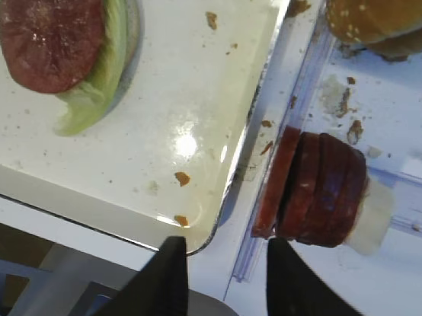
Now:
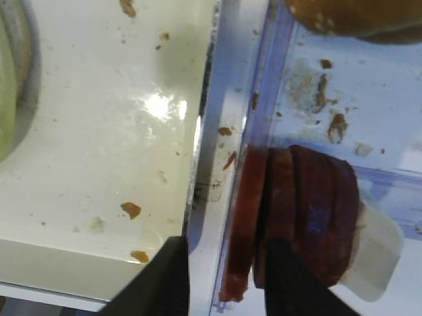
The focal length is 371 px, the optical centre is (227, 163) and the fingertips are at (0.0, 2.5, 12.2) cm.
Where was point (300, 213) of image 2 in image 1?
[321, 173]
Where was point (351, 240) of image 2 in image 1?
[357, 205]
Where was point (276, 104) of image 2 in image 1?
[309, 107]
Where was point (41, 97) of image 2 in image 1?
[134, 79]
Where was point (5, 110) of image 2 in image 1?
[111, 81]
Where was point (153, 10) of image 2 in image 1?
[229, 26]
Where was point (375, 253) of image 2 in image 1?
[375, 215]
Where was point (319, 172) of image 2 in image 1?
[338, 148]
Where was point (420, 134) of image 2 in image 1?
[420, 145]
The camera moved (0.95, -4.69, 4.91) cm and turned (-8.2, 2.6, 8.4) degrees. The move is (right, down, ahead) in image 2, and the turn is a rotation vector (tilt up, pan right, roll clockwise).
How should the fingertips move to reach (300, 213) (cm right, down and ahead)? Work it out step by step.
In image 1: (321, 173)
Lens distortion: small
Corrected for the turn = (321, 173) rotated by (8.2, -2.6, -8.4) degrees = (301, 107)
Parallax in y = 107 - 213 = -106 px
Pixels from centre = 107 - 163 = -56 px
Depth = (focal length * move down - pixels from centre * move ahead) / parallax = (371 * (-4.69) - (-56) * 4.91) / (-106) = (-1739.99 - (-274.96)) / (-106) = -1465.03 / (-106) = 13.8 cm
Right of the camera = (x - centre x) * depth / focal length = (300 - 227) * 13.8 / 371 = 2.7 cm
Down from the camera = (y - centre y) * depth / focal length = (213 - 163) * 13.8 / 371 = 1.9 cm
Offset = (right, down, depth) - fingertips = (2.7, 1.9, 13.8) - (0.0, 2.5, 12.2) = (2.7, -0.6, 1.6) cm
Between the fingers? no
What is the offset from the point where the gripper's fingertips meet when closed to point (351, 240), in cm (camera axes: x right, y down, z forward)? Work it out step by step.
In image 1: (357, 205)
Lens distortion: small
Corrected for the turn = (357, 205) rotated by (8.2, -2.6, -8.4) degrees = (339, 134)
Parallax in y = 134 - 240 = -106 px
Pixels from centre = 134 - 163 = -29 px
Depth = (focal length * move down - pixels from centre * move ahead) / parallax = (371 * (-4.69) - (-29) * 4.91) / (-106) = (-1739.99 - (-142.39)) / (-106) = -1597.6 / (-106) = 15.1 cm
Right of the camera = (x - centre x) * depth / focal length = (351 - 227) * 15.1 / 371 = 5.0 cm
Down from the camera = (y - centre y) * depth / focal length = (240 - 163) * 15.1 / 371 = 3.1 cm
Offset = (right, down, depth) - fingertips = (5.0, 3.1, 15.1) - (0.0, 2.5, 12.2) = (5.0, 0.6, 2.9) cm
Between the fingers? no
